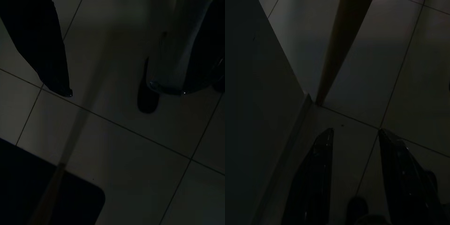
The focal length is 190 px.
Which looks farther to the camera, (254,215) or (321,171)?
(254,215)

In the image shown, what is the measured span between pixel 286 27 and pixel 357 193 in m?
0.714

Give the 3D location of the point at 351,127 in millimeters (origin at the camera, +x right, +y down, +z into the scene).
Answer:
(53, 56, 684)

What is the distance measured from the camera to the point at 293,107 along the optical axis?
59.5 centimetres

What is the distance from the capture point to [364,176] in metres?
0.645

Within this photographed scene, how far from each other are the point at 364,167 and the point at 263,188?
1.097 feet

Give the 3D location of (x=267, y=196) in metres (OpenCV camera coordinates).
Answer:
(-0.228, 0.276, 0.613)

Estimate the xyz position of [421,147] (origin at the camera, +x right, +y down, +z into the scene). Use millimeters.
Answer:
(306, 127, 665)

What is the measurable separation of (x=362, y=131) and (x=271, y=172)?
0.334 metres

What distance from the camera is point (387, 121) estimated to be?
68.7 cm

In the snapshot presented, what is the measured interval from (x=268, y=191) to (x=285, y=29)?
2.074 feet

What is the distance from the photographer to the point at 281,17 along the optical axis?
80.1 centimetres

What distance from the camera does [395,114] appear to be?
69.2 cm

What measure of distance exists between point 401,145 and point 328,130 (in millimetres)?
39

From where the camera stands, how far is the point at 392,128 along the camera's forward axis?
680mm

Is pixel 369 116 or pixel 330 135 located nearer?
pixel 330 135

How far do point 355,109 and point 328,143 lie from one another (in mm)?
613

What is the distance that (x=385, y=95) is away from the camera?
2.326ft

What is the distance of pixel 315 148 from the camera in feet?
0.285

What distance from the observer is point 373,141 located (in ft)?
2.199

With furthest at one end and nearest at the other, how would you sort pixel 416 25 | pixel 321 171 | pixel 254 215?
1. pixel 416 25
2. pixel 254 215
3. pixel 321 171

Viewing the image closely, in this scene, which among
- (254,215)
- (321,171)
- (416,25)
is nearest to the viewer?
(321,171)

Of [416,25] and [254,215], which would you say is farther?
[416,25]
